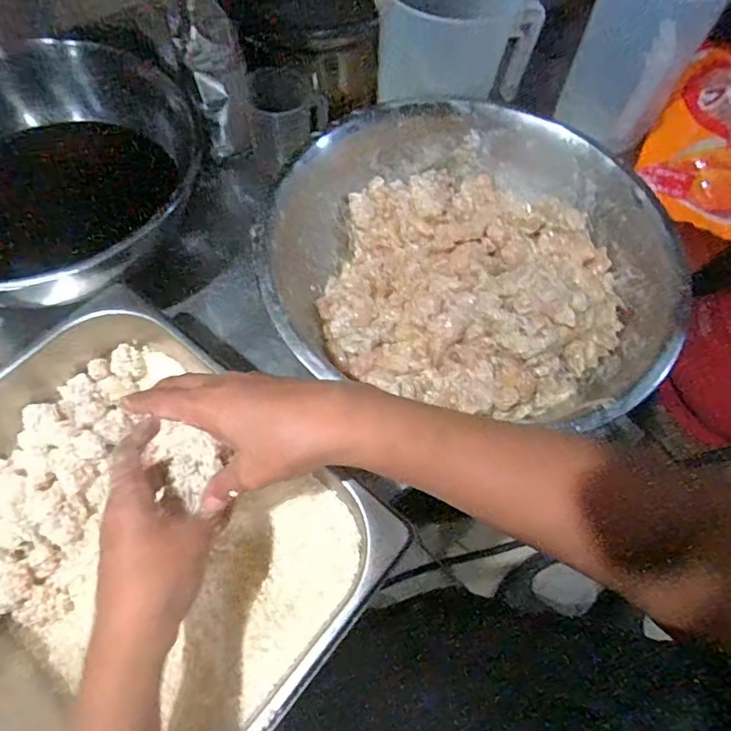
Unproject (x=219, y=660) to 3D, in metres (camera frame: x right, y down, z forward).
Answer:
(-0.101, 0.203, 0.358)

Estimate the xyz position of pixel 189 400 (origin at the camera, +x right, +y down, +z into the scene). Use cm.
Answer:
(-10.4, 2.1, 30.8)

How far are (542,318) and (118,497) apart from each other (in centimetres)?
34.5

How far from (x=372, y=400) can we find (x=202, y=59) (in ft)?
1.45

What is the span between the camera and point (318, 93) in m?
0.58

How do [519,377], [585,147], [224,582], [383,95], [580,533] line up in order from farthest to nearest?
1. [383,95]
2. [585,147]
3. [519,377]
4. [224,582]
5. [580,533]

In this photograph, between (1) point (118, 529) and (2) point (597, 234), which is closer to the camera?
(1) point (118, 529)

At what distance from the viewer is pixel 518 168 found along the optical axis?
53.4 cm

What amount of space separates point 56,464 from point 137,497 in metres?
0.14

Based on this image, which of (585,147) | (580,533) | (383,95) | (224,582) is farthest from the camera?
(383,95)

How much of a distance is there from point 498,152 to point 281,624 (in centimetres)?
47.4

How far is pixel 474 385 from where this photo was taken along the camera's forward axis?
1.418 ft

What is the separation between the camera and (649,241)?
0.46 m

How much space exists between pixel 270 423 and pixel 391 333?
7.75 inches

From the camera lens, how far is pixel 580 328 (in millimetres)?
448

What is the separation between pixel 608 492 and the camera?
28.9 cm

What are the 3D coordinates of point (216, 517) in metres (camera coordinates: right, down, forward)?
(-0.094, 0.096, 0.331)

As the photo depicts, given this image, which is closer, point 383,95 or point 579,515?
point 579,515

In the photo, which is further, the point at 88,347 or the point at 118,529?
the point at 88,347

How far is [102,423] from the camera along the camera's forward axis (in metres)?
0.42

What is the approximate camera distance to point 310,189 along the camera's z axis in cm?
47.8

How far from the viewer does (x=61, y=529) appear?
1.268 ft

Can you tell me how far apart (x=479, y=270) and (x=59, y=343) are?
0.37 meters
